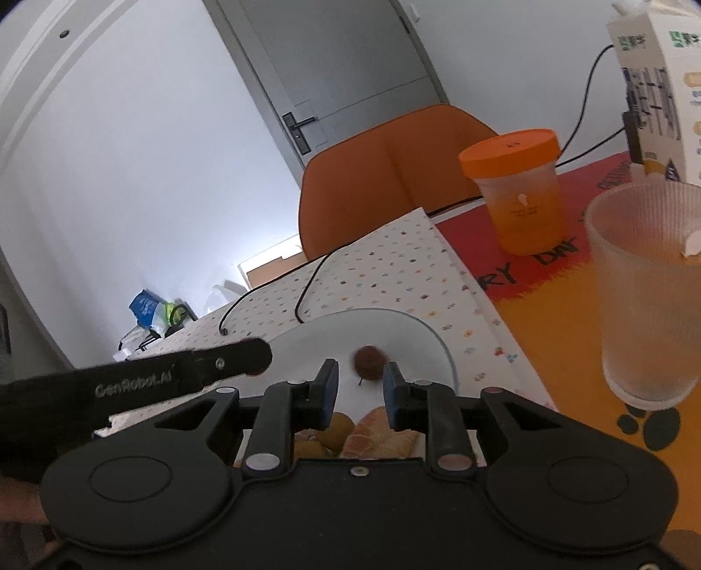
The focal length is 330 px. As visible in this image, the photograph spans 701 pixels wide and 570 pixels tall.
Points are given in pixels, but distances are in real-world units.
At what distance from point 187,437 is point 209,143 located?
180.3 cm

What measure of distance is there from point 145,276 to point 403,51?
200.9 cm

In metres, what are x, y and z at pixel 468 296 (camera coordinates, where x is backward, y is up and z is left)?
(-0.267, -0.004, -0.092)

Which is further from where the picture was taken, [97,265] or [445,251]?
[97,265]

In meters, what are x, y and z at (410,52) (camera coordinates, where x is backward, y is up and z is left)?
(-1.305, 1.189, -0.252)

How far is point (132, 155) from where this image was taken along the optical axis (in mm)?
1451

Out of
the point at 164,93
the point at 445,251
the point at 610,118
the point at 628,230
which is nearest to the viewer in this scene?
the point at 628,230

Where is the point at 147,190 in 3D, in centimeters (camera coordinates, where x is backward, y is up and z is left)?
(-155.5, 58.8, 124.0)

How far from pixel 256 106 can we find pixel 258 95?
5.8cm

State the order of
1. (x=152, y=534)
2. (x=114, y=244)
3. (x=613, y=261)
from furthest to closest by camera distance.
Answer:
(x=114, y=244) → (x=613, y=261) → (x=152, y=534)

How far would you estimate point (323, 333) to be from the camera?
0.885ft

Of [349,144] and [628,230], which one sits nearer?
[628,230]

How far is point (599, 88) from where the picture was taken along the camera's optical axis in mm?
471

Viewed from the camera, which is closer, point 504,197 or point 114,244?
point 504,197

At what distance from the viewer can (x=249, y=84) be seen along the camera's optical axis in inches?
52.82

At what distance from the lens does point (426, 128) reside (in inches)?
24.86

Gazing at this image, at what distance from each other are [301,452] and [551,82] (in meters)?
0.955

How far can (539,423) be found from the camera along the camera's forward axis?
0.070m

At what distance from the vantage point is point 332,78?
1.362 metres

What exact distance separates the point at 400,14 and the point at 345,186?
1310 millimetres

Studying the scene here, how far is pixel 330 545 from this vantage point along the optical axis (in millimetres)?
37

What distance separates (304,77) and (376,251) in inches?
54.21

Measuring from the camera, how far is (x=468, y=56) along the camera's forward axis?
0.962 metres
